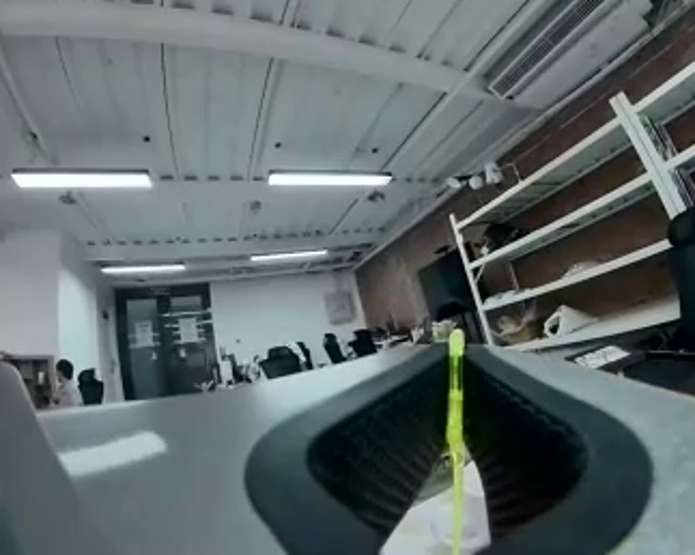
What's the z-distance of the spot at <502, 211> from the camera? about 267 centimeters
What's the z-distance of the spot at <472, 257> from the camera? about 300 centimeters
What's the z-distance of the spot at <220, 22> from the camera? about 152 centimeters
